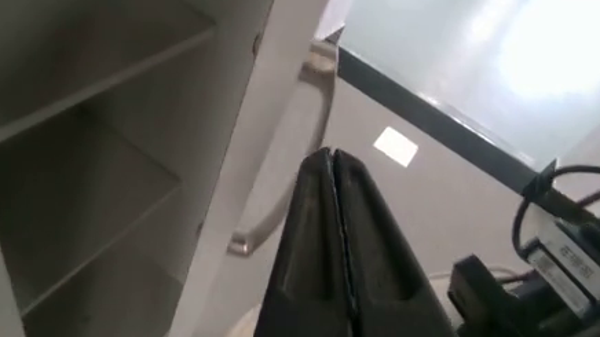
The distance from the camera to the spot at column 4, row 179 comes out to 534 millimetres.
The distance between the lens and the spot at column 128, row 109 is 584 millimetres.
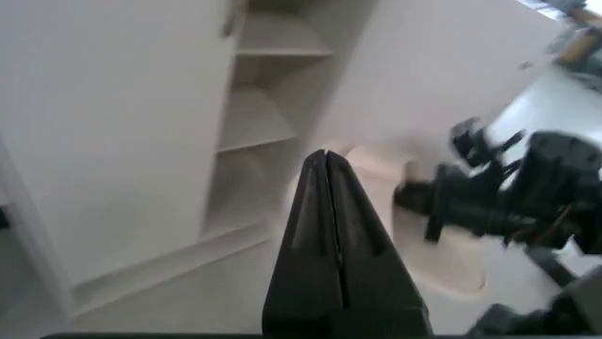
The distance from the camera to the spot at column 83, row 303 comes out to 714 millimetres.
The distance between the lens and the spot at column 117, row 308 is 744 millimetres.
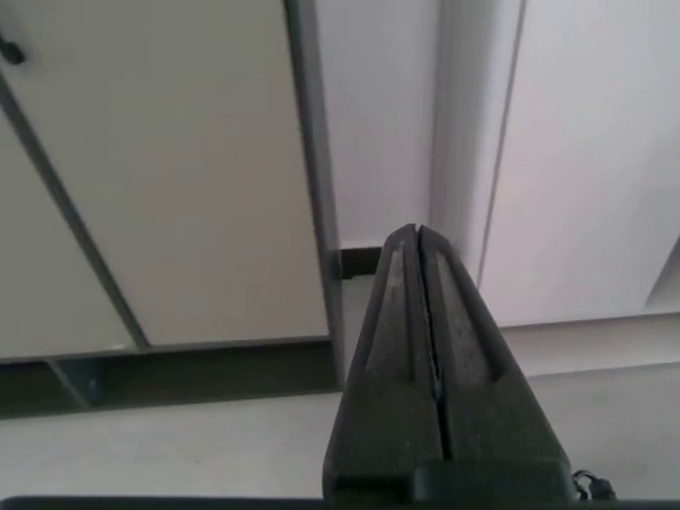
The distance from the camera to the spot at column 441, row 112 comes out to 697 millimetres.
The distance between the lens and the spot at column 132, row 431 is 746 millimetres.
